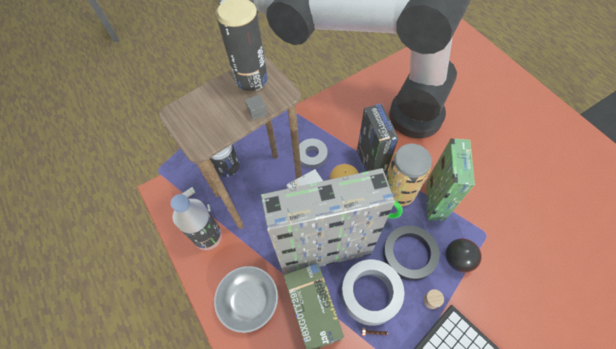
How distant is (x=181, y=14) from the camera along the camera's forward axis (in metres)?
2.370

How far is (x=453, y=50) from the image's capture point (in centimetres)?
104.0

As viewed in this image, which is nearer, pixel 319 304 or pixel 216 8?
pixel 319 304

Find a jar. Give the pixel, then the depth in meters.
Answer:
(408, 172), 0.698 meters

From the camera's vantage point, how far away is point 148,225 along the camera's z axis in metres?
1.712

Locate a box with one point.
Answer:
(327,219)

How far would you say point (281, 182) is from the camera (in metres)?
0.862

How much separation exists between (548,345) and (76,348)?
1617 millimetres

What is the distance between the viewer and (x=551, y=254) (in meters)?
0.770

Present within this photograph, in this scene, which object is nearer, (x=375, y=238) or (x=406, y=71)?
(x=375, y=238)

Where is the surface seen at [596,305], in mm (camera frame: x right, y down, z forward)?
(559, 252, 722)

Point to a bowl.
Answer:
(245,299)

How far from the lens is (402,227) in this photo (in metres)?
0.780

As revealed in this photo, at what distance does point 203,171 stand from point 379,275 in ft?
1.337

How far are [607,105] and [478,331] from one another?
129.0cm

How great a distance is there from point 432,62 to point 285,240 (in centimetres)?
45.4

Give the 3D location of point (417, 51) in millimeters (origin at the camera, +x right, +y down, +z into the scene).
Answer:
(207, -231, 705)

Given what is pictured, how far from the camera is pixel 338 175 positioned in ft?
2.629

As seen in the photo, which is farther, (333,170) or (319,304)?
(333,170)

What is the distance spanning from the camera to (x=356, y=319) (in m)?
0.709
